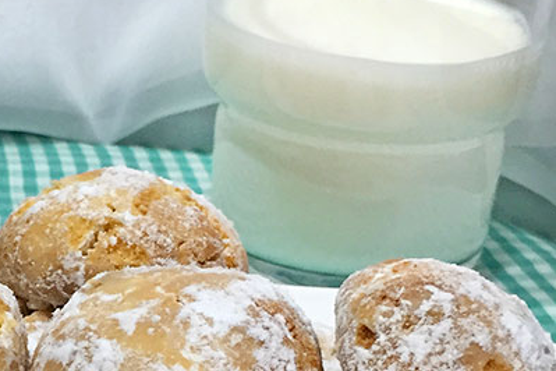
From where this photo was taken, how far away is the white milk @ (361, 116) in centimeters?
About 41.4 cm

